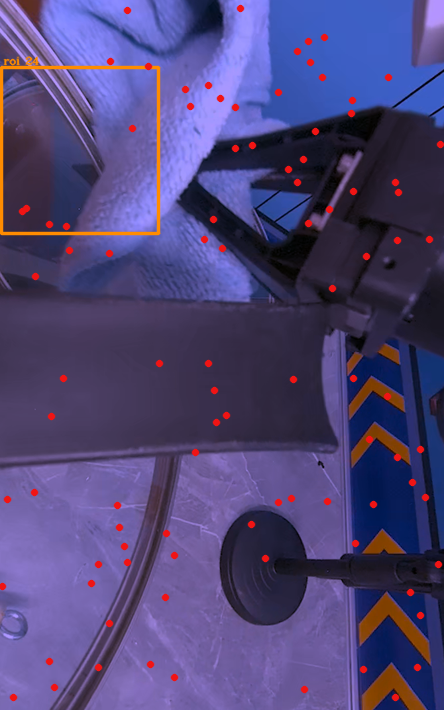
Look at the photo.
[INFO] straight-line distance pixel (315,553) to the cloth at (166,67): 530 millimeters
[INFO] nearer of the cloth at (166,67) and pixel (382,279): pixel (382,279)
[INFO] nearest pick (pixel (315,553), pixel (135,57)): pixel (135,57)
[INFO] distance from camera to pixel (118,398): 80 millimeters
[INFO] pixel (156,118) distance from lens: 158 millimeters
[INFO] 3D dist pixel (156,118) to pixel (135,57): 37 millimeters
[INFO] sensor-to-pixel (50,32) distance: 170 millimeters
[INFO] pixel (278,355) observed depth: 96 millimeters
